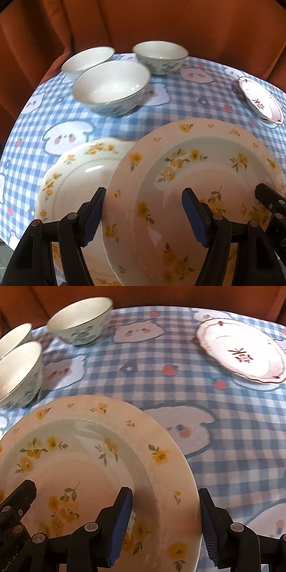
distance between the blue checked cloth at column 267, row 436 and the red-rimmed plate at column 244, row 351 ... 17.1 cm
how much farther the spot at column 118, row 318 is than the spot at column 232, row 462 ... 16.0 cm
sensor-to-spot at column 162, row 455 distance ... 11.2 cm
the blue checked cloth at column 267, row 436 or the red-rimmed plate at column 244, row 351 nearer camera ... the blue checked cloth
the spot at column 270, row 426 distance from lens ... 21.2 cm
